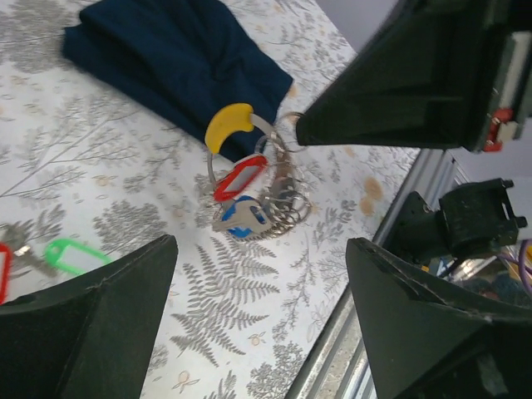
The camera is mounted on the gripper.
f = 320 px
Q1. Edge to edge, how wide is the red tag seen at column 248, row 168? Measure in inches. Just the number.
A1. 0.5

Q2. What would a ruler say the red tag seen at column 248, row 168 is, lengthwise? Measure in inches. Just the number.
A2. 1.5

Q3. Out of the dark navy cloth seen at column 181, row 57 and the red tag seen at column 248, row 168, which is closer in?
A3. red tag

